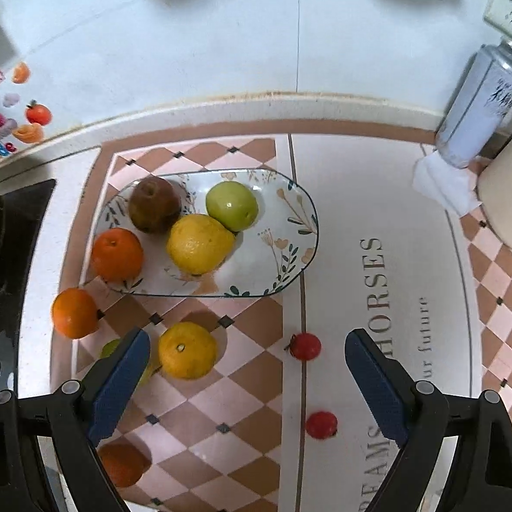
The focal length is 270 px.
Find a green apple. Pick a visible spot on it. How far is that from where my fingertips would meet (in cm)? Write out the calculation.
Where the fingertips would meet: pixel (248, 332), depth: about 12.9 cm
Green apple: pixel (230, 201), depth: about 27.7 cm
Forward = object depth - fingertip depth = 27.7 - 12.9 = 14.8 cm
Right of the fingertips: about -1.8 cm
Down from the fingertips: about -9.7 cm
Straight-line distance = sqrt(forward^2 + right^2 + down^2) = sqrt(14.8^2 + (-1.8)^2 + (-9.7)^2) = 17.8 cm
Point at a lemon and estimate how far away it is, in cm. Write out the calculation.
Position in the image: (198, 244)
Opposite edges: (178, 267), (216, 220)
Apparent size = sqrt((216 - 178)^2 + (267 - 220)^2) = 60 px
Physical size: about 6.0 cm
Distance = focal length * physical size / apparent size = 270 * 6.0 / 60 = 27.0 cm
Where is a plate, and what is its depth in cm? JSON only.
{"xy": [273, 251], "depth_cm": 30.0}
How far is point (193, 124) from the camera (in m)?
0.393
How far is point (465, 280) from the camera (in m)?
0.268
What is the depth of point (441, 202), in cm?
30.7
